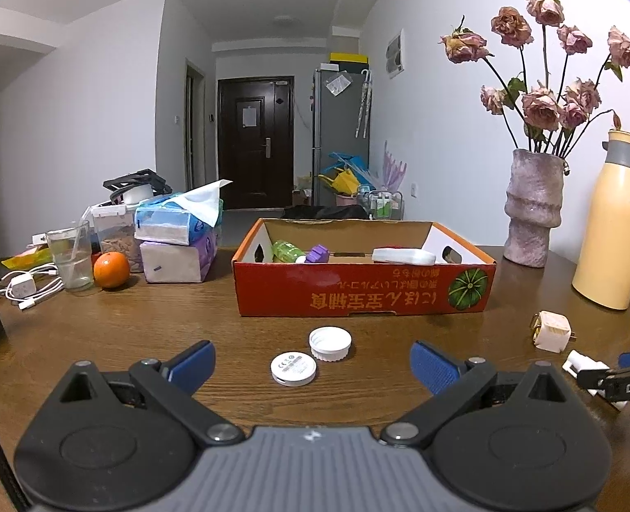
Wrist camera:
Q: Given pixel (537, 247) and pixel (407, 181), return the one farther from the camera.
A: pixel (407, 181)
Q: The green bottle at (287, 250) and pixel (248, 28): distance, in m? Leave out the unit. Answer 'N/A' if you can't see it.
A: 4.20
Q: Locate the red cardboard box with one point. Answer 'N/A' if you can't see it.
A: (365, 291)
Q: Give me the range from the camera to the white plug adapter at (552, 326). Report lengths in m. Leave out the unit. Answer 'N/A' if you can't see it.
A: 0.26
